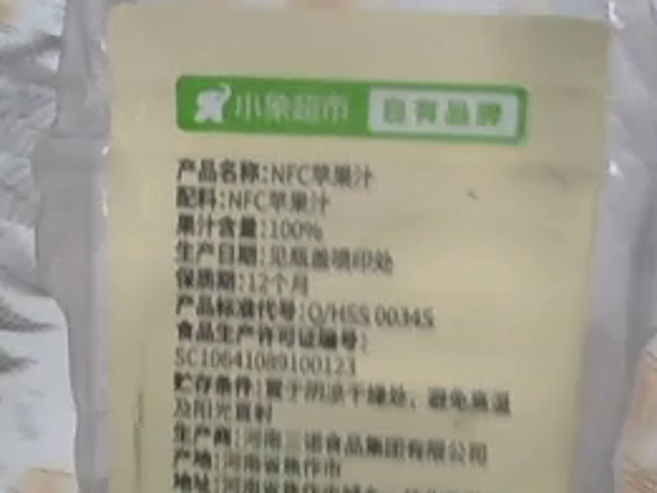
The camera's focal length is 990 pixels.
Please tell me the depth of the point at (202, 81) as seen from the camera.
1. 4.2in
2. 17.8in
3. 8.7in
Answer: 1.
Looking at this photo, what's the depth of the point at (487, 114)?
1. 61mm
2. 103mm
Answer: 2.
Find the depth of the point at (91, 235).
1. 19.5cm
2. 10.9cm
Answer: 2.
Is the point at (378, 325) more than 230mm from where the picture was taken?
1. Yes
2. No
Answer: 2.
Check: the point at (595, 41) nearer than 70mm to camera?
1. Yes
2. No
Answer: 2.
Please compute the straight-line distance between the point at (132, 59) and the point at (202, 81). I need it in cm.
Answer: 0.8cm
